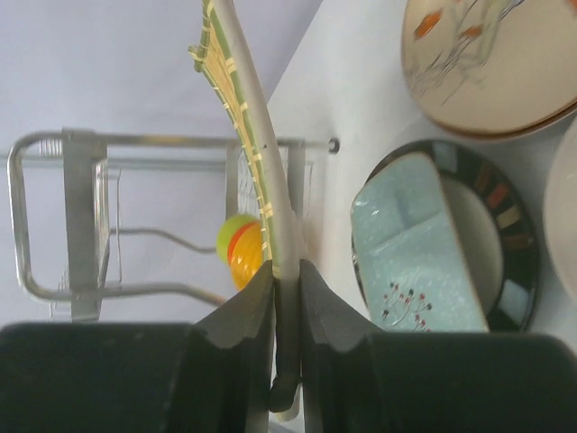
### The surface at x=555, y=16 from the surface at x=43, y=392, distance? I need it in mm. Reply in plain English.
approx 335 mm

### Which lies at a shorter distance from the camera: the surface at x=489, y=98 or the surface at x=208, y=180? Reply in plain English.
The surface at x=489, y=98, it seems.

### What's the depth of the surface at x=480, y=105 in this frame? I need it in mm. Reply in plain English.
I'd estimate 285 mm.

### How far is the surface at x=104, y=290 from the surface at x=489, y=98? I need it in mm. Reply in plain English.
roughly 468 mm

### Does the camera see the surface at x=43, y=392 from a shorter distance than the surface at x=104, y=290?
Yep

